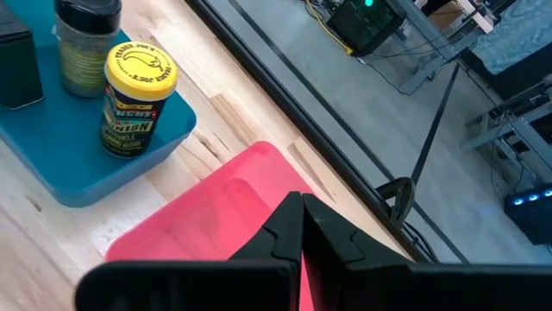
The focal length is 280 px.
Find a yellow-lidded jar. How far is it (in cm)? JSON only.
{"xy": [141, 67], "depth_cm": 20.4}
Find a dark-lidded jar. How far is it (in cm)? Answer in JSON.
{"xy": [89, 17], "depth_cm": 21.4}
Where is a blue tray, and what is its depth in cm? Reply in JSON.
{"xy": [50, 130], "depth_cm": 25.6}
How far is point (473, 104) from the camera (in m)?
3.783
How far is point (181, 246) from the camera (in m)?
0.271
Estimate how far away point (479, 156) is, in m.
3.066
